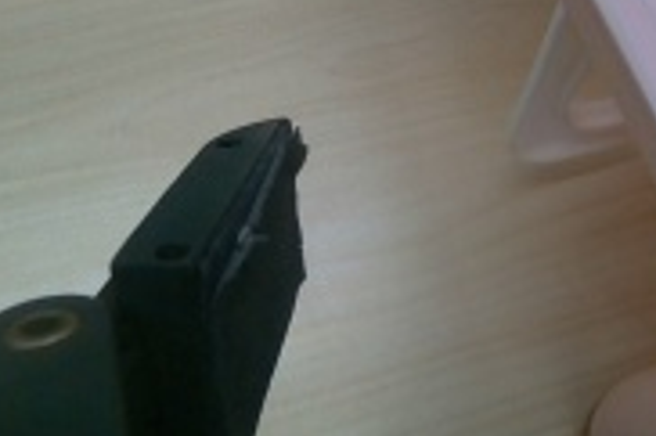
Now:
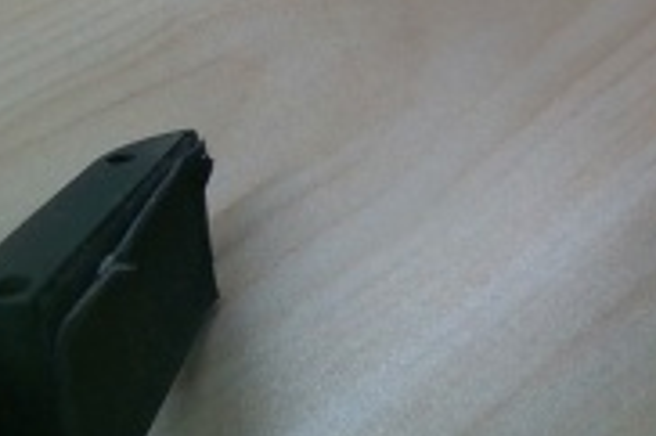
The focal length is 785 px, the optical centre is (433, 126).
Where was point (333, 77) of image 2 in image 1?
out of view
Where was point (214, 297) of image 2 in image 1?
on the gripper
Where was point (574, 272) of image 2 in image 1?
out of view
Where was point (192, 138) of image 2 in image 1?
on the gripper
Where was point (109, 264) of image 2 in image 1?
on the gripper
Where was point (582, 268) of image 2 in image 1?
out of view
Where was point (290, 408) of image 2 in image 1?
out of view
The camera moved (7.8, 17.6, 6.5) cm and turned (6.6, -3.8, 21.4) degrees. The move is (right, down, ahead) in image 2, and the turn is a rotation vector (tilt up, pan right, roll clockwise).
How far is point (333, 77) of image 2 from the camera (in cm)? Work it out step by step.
Match in image 1: out of view, so can't triangulate
Depth by eye ≈ 12.1 cm
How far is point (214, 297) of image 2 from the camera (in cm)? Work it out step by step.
Match in image 1: it moves with the camera, so can't triangulate
Depth by eye ≈ 10.5 cm
